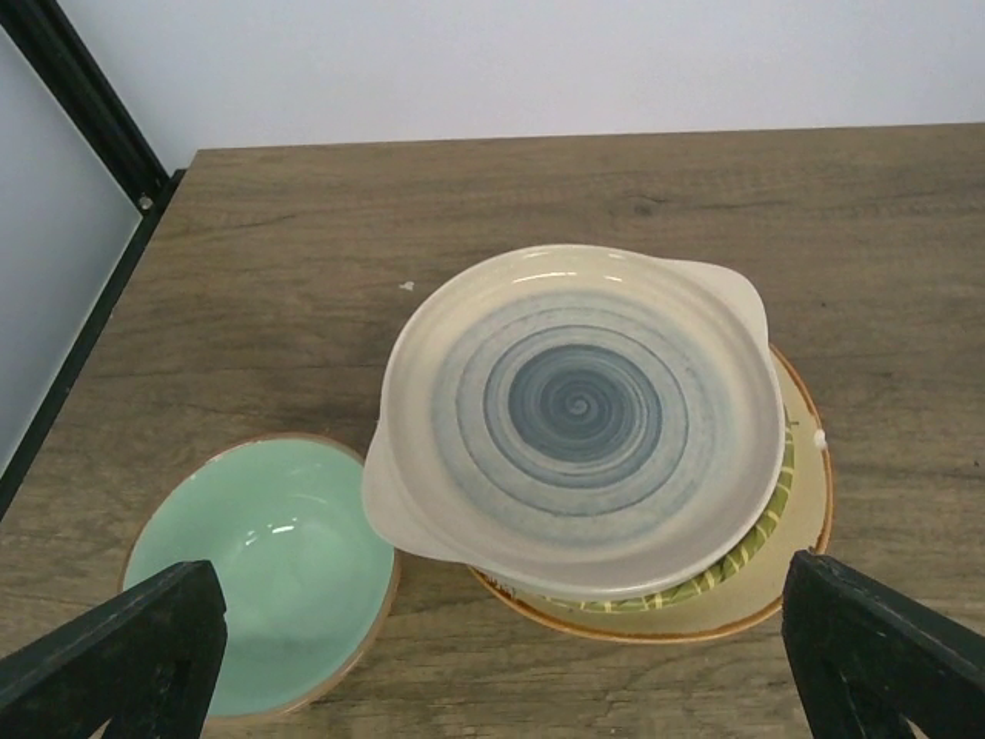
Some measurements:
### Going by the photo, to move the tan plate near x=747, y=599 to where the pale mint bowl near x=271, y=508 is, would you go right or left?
left

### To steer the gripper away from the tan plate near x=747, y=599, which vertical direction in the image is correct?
up

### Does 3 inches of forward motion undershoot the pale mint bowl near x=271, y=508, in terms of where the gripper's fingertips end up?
Yes

